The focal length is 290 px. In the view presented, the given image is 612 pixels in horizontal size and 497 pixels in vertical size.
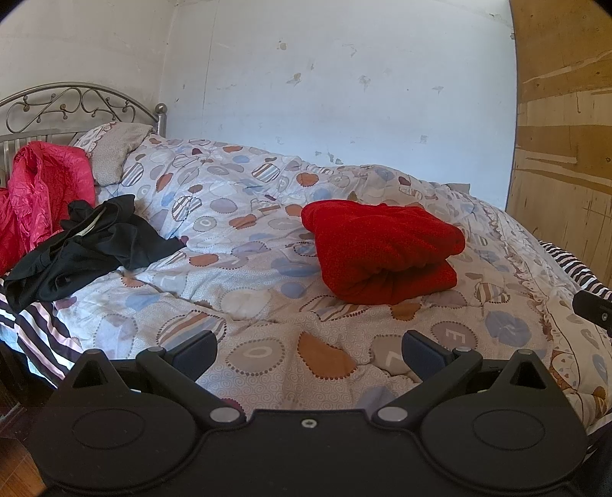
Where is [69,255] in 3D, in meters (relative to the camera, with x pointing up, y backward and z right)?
(0.013, -0.328, -0.372)

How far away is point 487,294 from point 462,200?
0.545m

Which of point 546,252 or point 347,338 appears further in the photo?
point 546,252

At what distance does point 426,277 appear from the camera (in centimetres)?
35.3

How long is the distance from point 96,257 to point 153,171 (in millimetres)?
400

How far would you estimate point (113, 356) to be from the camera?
24.4cm

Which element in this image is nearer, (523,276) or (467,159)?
(523,276)

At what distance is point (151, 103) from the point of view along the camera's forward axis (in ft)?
4.869

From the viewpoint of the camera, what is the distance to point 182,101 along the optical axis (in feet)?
5.082

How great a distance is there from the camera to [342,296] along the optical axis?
331 millimetres

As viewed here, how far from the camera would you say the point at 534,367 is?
2.67 inches

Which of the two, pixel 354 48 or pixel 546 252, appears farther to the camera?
pixel 354 48

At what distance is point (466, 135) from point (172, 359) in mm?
1760

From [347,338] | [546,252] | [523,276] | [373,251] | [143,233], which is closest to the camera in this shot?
[347,338]

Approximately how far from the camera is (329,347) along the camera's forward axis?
0.256 metres

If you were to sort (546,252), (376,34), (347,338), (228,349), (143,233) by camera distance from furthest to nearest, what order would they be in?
(376,34) > (546,252) > (143,233) > (347,338) > (228,349)

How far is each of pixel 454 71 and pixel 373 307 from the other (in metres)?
1.667

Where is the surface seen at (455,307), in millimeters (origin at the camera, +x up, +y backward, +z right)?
(-56, -328, 187)

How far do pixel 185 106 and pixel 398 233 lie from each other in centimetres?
185.3

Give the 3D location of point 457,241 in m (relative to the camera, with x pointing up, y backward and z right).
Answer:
(0.032, -0.356, 0.204)

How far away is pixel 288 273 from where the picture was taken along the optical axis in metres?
0.388

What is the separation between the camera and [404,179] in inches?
31.85

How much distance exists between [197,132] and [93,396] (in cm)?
191.6
